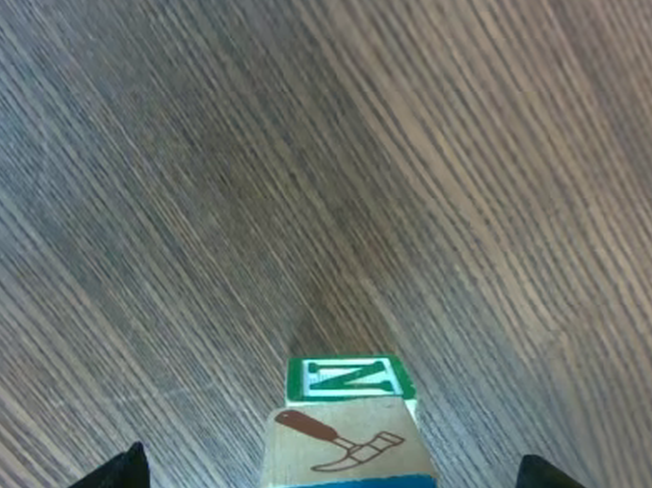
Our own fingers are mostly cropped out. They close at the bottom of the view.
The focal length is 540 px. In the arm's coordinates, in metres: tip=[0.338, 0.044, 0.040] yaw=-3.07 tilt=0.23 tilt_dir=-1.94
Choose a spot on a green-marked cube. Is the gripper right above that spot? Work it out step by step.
Green-marked cube: at (327, 378)
Where the gripper would land: (330, 482)
Offset right in the picture ≈ 0.002 m
Offset up in the picture ≈ 0.004 m
Picture right, in the arm's axes = (cos(yaw), sin(yaw)) = (cos(-3.07), sin(-3.07)) = (-0.997, -0.072)
Picture up, in the arm's axes = (-sin(yaw), cos(yaw)) = (0.072, -0.997)
Move = offset right · picture right + offset up · picture up = 0.002 · (-0.997, -0.072) + 0.004 · (0.072, -0.997) = (-0.002, -0.004) m
New position = tip + move = (0.338, 0.044) + (-0.002, -0.004) = (0.336, 0.040) m
Length of the move = √((-0.002)² + (-0.004)²) = 0.004 m
Lined up (within 0.02 m)? 0.004 < 0.02, so yes
